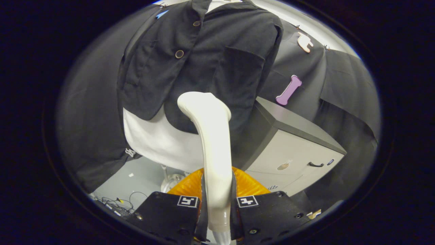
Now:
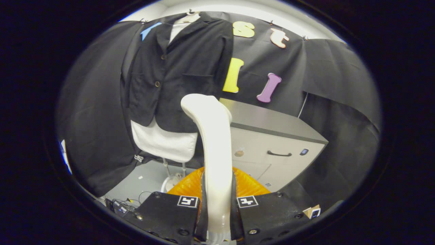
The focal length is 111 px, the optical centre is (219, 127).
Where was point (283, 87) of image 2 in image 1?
[301, 92]
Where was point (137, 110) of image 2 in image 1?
[135, 92]
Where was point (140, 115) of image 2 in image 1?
[139, 102]
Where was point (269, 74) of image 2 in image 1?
[292, 76]
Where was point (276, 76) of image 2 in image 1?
[298, 79]
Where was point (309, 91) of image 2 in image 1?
[327, 100]
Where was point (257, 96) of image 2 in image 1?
[277, 97]
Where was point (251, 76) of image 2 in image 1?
[275, 75]
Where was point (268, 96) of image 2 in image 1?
[286, 99]
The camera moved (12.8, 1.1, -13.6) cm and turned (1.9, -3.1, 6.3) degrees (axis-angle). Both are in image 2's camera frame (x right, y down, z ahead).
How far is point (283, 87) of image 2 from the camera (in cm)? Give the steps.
In image 1: (301, 92)
Lens distortion: too large to triangulate
Estimated depth ≈ 81.6 cm
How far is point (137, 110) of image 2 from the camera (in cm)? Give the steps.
In image 1: (135, 92)
Lens distortion: too large to triangulate
Estimated depth ≈ 35.5 cm
